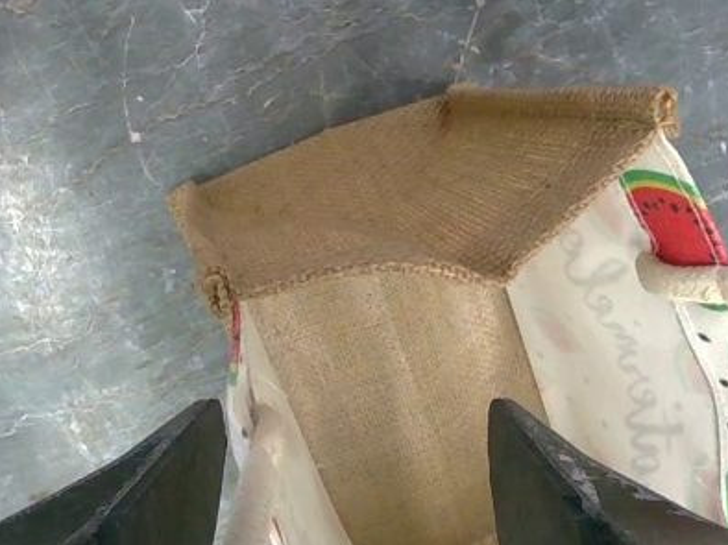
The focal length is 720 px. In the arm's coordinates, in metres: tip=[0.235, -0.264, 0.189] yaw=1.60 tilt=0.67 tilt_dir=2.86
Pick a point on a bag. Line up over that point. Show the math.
Bag: at (449, 254)
Where the gripper would land: (261, 273)
Error right in the image ≈ 0.034 m
Error up in the image ≈ 0.027 m
Image right, in the arm's axes = (cos(yaw), sin(yaw)) = (cos(1.60), sin(1.60)) = (-0.029, 1.000)
Image up, in the arm's axes = (-sin(yaw), cos(yaw)) = (-1.000, -0.029)
Move = error right × image right + error up × image up = 0.034 × (-0.029, 1.000) + 0.027 × (-1.000, -0.029) = (-0.028, 0.033) m
Goal = tip + move = (0.235, -0.264) + (-0.028, 0.033) = (0.207, -0.231) m
Distance to move = √((-0.028)² + 0.033²) = 0.043 m
Lined up to begin with (within 0.02 m)? 0.043 ≥ 0.02, so no
